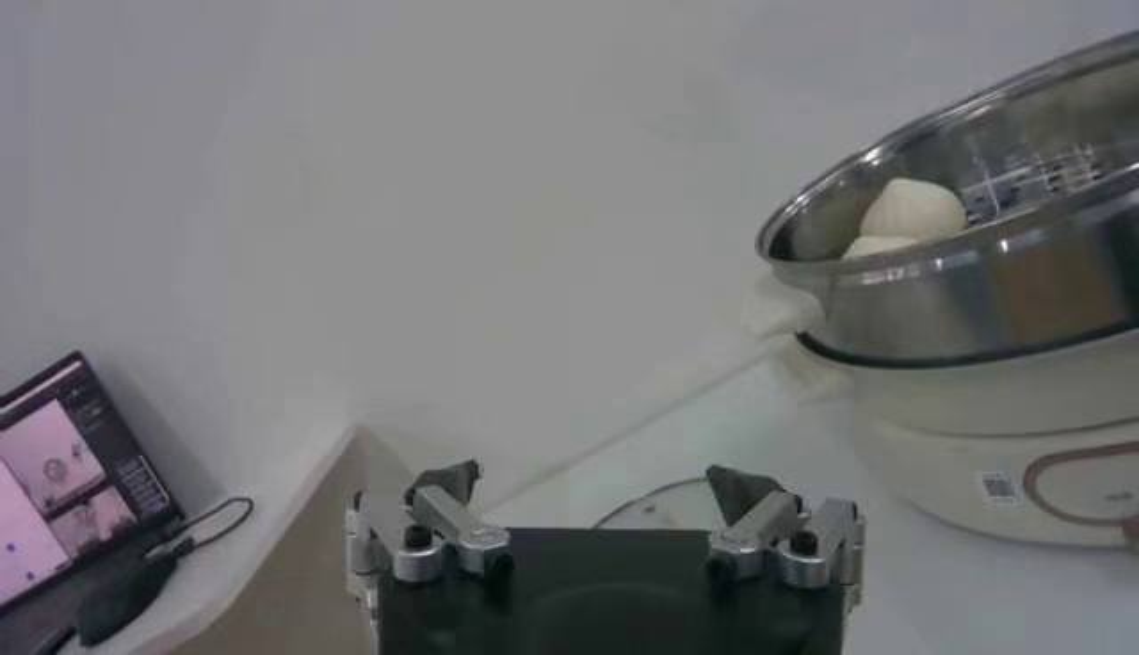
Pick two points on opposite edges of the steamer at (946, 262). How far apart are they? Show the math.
Actual size: about 32.6 cm
Edge pixels: (946, 107), (946, 522)
Size in the image = 522 - 107 = 415 px
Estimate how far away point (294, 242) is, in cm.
70.8
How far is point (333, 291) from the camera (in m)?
0.72
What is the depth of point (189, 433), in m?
0.77
